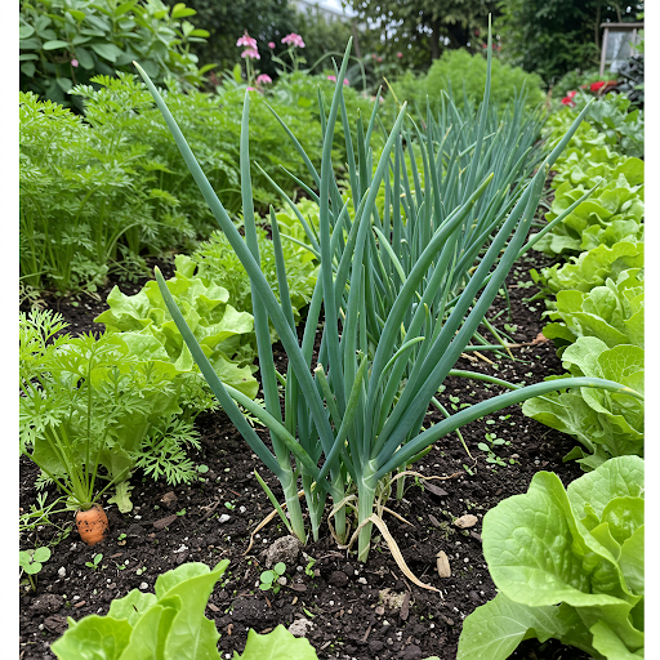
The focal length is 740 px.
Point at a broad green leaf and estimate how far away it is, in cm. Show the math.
Position in the image: (539, 548)
Endpoints: (514, 495), (569, 603)
Apparent size = sqrt((569 - 514)^2 + (603 - 495)^2) = 121 px
Actual size: about 9.4 cm
Distance = focal length * actual size / apparent size = 740 * 9.4 / 121 = 57.5 cm
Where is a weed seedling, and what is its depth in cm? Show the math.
Position in the image: (34, 562)
Endpoints: (32, 589), (43, 545)
Apparent size = sqrt((43 - 32)^2 + (589 - 545)^2) = 45 px
Actual size: about 4.3 cm
Distance = focal length * actual size / apparent size = 740 * 4.3 / 45 = 70.7 cm
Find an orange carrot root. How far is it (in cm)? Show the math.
Position in the image: (92, 525)
Endpoints: (92, 507), (93, 544)
Apparent size = sqrt((93 - 92)^2 + (544 - 507)^2) = 37 px
Actual size: about 3.7 cm
Distance = focal length * actual size / apparent size = 740 * 3.7 / 37 = 74.0 cm
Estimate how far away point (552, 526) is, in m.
0.586
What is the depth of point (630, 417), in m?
0.776
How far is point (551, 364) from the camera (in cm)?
105.8
